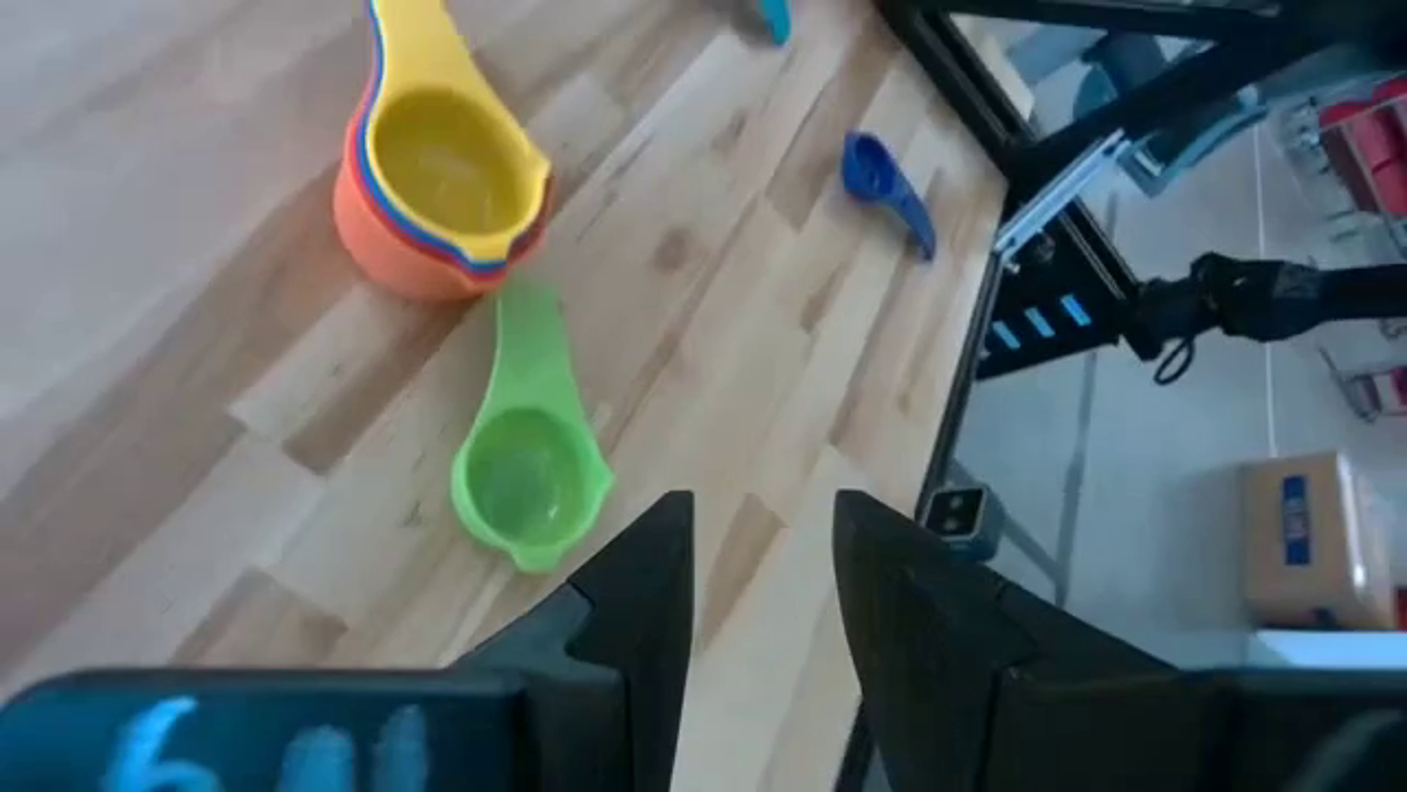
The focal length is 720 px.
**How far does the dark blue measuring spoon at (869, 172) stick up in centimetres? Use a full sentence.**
The dark blue measuring spoon at (869, 172) stands 2.2 centimetres high.

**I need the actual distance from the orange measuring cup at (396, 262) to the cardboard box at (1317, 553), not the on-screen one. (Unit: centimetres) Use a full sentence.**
Taking depth into account, the orange measuring cup at (396, 262) and the cardboard box at (1317, 553) are 333.4 centimetres apart.

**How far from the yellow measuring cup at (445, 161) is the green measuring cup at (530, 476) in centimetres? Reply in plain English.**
Straight-line distance, the green measuring cup at (530, 476) to the yellow measuring cup at (445, 161): 14.8 centimetres.

